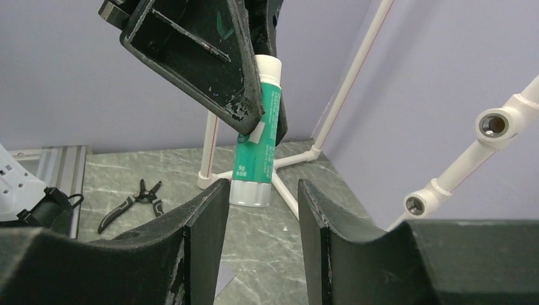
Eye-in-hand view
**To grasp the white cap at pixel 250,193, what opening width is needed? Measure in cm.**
1.1 centimetres

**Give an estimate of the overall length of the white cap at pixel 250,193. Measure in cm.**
1.9 centimetres

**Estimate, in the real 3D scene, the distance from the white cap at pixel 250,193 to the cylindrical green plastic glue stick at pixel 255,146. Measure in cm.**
2.2 centimetres

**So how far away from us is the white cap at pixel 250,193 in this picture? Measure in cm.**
12.8 centimetres

